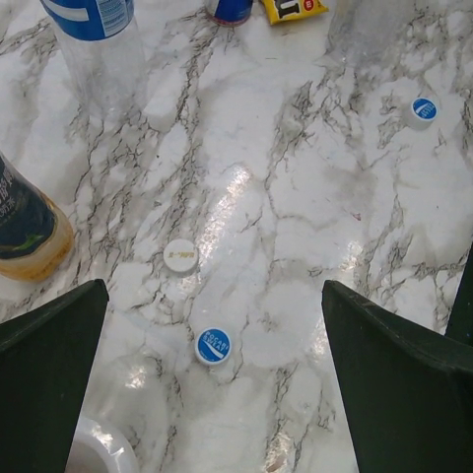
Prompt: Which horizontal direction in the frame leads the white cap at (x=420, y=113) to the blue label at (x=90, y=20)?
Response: Left.

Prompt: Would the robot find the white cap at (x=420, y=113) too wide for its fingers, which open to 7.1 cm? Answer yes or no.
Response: No.

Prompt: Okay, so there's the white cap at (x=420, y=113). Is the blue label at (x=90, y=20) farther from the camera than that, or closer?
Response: Closer.

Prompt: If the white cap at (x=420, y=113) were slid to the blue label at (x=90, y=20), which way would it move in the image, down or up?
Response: Up.

